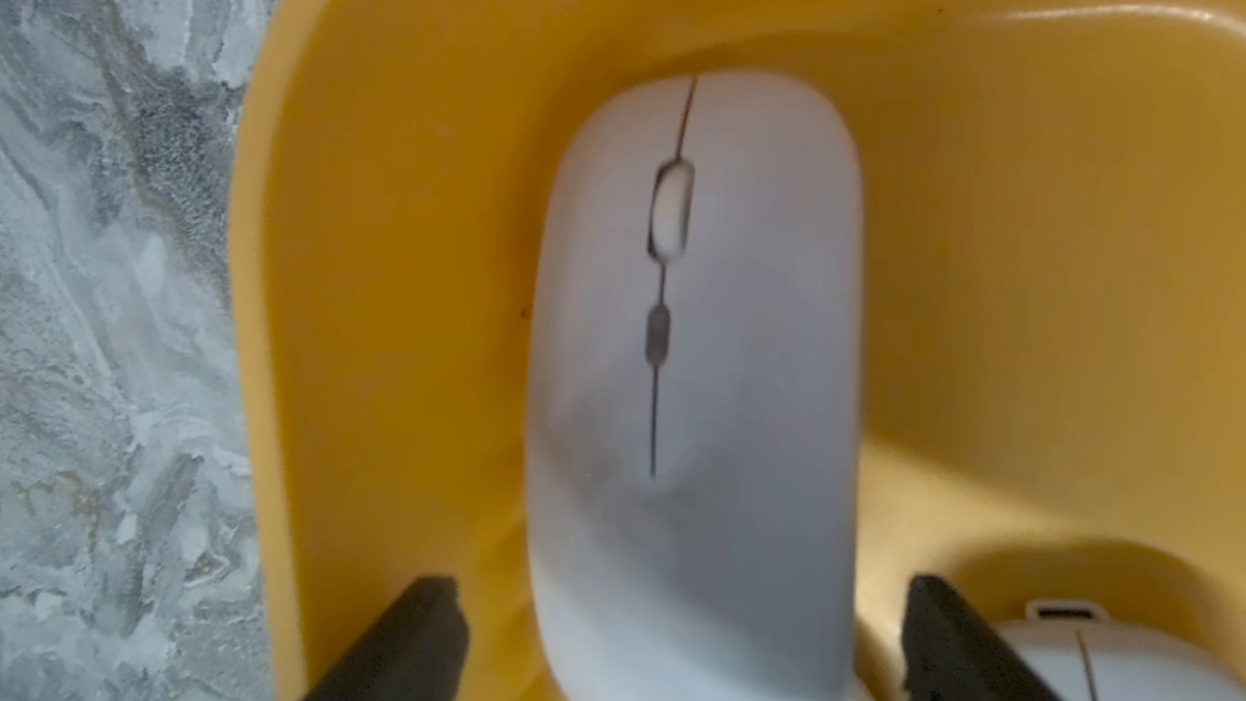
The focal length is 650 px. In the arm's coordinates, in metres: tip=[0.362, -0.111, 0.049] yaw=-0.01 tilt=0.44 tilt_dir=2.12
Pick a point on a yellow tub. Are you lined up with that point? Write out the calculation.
Yellow tub: at (290, 182)
Spot straight below the gripper: (684, 620)
Gap right in the picture ≈ -0.042 m
Gap up in the picture ≈ 0.061 m
Picture right, in the arm's axes = (cos(yaw), sin(yaw)) = (cos(-0.01), sin(-0.01)) = (1.000, -0.010)
Picture up, in the arm's axes = (-sin(yaw), cos(yaw)) = (0.010, 1.000)
Move = gap right × picture right + gap up × picture up = -0.042 × (1.000, -0.010) + 0.061 × (0.010, 1.000) = (-0.041, 0.061) m
Target = tip + move = (0.362, -0.111) + (-0.041, 0.061) = (0.321, -0.050) m
Distance to move = √((-0.041)² + 0.061²) = 0.073 m
Lined up (within 0.02 m)? 0.073 ≥ 0.02, so no
